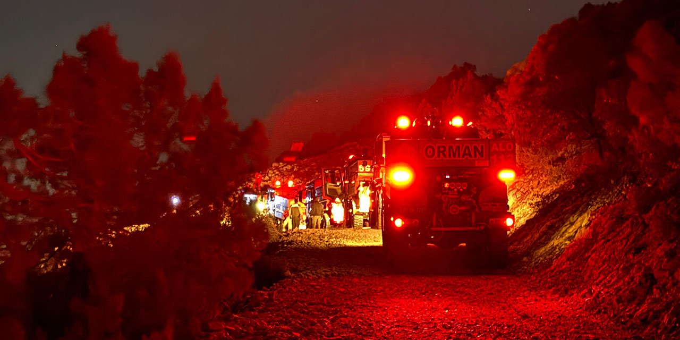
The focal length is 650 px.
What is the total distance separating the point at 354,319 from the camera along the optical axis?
9.19 metres

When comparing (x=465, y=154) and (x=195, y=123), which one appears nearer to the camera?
(x=195, y=123)

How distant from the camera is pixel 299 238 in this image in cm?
2092

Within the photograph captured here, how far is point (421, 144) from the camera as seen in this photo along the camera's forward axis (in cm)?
1377

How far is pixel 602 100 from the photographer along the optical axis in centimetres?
1870

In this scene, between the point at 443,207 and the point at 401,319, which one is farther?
the point at 443,207

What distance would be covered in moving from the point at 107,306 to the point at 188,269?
203cm

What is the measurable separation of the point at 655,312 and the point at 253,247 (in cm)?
561

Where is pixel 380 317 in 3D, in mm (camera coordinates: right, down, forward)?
(575, 2095, 9227)

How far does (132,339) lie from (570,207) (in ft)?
40.9

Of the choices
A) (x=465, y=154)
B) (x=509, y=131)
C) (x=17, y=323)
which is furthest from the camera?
(x=509, y=131)

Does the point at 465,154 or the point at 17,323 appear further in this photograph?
the point at 465,154

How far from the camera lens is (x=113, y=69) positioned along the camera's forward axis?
8336mm

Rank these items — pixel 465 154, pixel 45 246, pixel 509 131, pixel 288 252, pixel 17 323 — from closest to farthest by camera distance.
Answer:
pixel 17 323, pixel 45 246, pixel 465 154, pixel 288 252, pixel 509 131

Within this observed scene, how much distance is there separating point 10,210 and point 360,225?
70.6 ft

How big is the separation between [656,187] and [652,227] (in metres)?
1.73

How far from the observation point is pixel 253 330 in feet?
28.4

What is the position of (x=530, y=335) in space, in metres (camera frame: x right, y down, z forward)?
(2.37, 2.06, 8.10)

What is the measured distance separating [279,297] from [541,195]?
1488cm

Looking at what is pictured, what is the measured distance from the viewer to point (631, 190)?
40.9 feet

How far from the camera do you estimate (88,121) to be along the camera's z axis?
8.16 m

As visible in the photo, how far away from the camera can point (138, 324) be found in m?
7.35

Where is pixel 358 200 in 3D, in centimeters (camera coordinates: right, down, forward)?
(79, 126, 2739)
